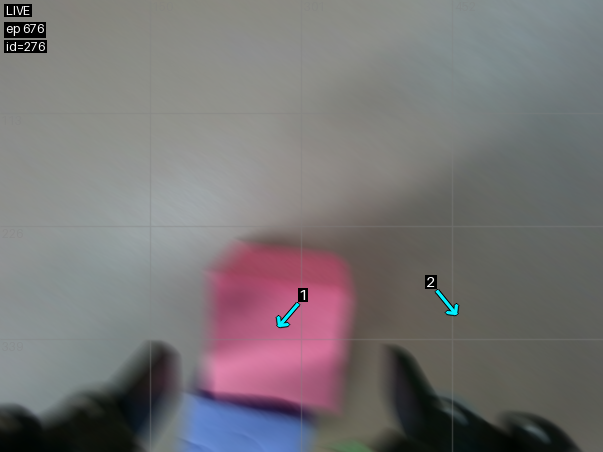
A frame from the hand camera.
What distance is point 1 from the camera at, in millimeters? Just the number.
161
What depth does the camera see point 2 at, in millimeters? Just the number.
217
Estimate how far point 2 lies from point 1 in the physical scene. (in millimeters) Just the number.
116
